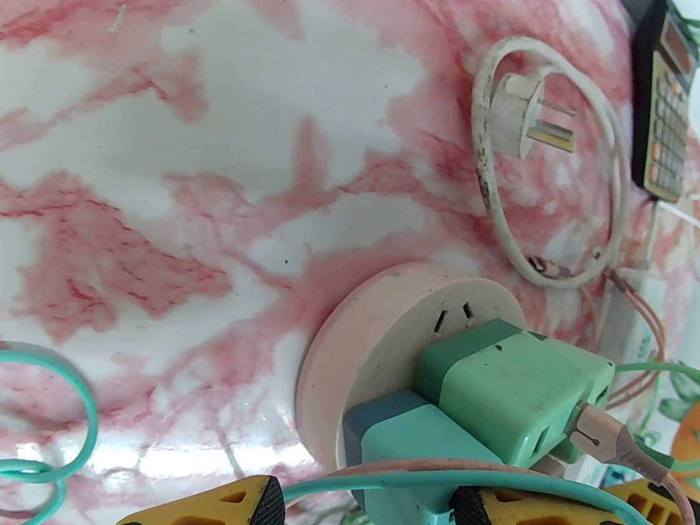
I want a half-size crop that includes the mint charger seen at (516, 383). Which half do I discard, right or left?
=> Left.
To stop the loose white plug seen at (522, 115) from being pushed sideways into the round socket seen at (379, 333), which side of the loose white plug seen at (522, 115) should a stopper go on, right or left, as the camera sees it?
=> Left.
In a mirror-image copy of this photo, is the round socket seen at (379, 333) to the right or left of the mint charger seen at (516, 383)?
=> Right.
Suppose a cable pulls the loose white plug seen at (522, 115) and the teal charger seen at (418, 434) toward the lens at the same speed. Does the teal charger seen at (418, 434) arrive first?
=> Yes.
